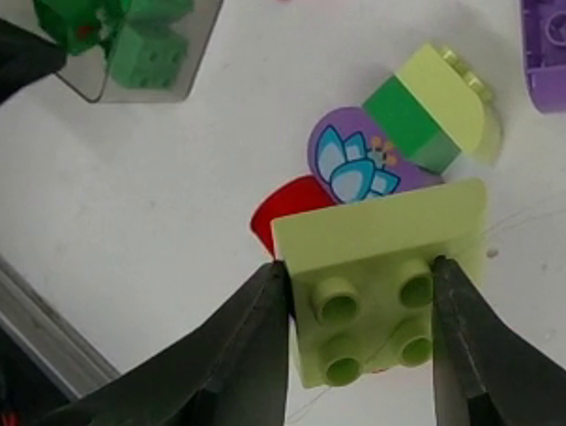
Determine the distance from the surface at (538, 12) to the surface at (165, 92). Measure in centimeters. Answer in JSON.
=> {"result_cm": 22.0}
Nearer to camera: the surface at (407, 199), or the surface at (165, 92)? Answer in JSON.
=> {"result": "surface at (407, 199)"}
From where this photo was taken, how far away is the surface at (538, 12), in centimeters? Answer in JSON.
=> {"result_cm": 27.4}
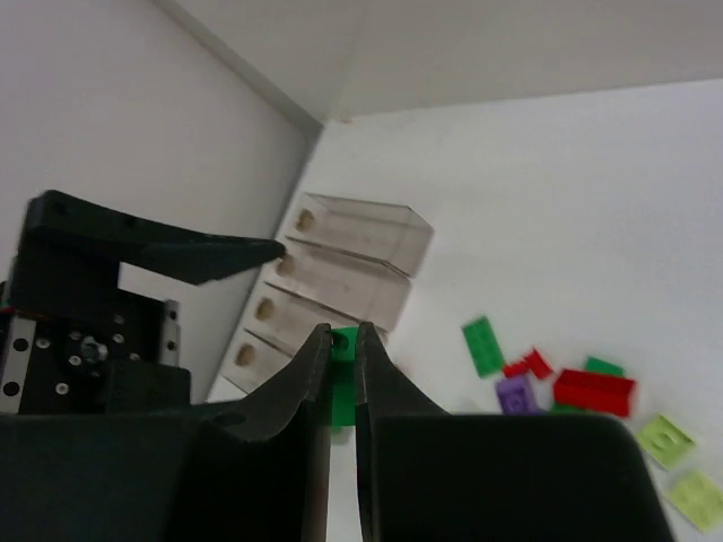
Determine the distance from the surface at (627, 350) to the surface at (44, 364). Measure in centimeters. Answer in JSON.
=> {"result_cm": 44.9}
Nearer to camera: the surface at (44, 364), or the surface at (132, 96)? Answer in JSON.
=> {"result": "surface at (44, 364)"}
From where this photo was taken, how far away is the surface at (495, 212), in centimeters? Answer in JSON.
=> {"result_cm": 55.6}
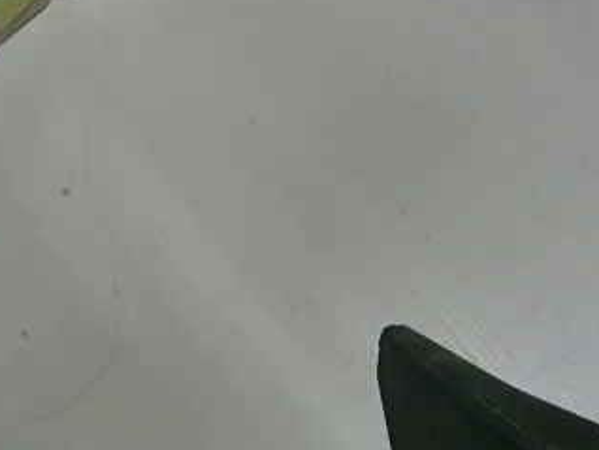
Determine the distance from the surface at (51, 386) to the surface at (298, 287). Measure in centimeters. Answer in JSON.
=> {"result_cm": 12.2}
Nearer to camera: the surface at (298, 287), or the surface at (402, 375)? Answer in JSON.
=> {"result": "surface at (402, 375)"}
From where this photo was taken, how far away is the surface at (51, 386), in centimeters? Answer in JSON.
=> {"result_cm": 33.0}
